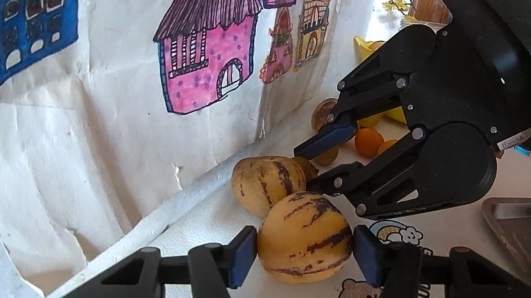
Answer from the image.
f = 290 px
What's the z-distance of the metal tray from the camera, in metres? No need to be exact. Answer in a sentence.

That's 0.25 metres.

Planning a pinch grasp: is the striped fruit @ <305, 237> narrower than the 0.08 metres finger gap? Write 1 for yes and 0 for no.

1

depth from camera for the striped fruit @ <305, 237>
In metres, please. No need to be exact. Tell me briefly.

Roughly 0.13 metres.

What is the direct line distance between the striped fruit @ <305, 237> and the metal tray @ <527, 225>, in metres? No need to be exact. Tell me briefly.

Approximately 0.28 metres.

